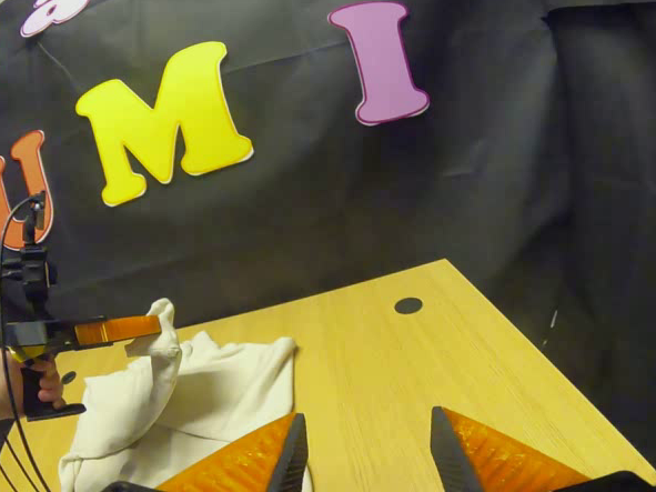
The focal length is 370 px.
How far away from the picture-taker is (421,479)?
30.6 cm

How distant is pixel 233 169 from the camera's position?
0.690m

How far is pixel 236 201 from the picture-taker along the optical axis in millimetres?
715

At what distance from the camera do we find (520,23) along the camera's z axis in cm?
59.3

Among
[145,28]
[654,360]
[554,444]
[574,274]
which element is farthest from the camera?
[574,274]

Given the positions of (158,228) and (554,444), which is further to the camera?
(158,228)

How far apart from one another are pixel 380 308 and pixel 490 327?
0.742ft

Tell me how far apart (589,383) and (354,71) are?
1028mm

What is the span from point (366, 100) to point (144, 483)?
83.4 cm

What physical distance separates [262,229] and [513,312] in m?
0.688

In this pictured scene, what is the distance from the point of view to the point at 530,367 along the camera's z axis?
1.378ft

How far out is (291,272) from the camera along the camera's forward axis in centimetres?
78.9

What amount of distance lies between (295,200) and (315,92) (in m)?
0.253

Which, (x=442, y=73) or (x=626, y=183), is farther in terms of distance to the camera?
(x=442, y=73)

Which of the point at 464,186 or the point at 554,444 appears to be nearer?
the point at 554,444

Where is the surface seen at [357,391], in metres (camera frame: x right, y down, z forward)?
(0.040, 0.239, 0.479)

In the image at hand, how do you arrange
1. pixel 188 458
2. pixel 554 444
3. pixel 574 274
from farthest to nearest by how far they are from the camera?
pixel 574 274, pixel 188 458, pixel 554 444

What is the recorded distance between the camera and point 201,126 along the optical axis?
2.130 ft

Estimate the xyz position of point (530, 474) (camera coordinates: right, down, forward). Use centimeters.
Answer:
(6.0, 8.0, 7.5)

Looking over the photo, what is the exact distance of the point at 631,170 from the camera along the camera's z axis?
496mm

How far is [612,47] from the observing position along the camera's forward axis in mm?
422

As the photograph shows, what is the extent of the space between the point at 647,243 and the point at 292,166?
73.6 cm

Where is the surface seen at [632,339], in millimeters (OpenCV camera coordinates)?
(652, 225, 541)
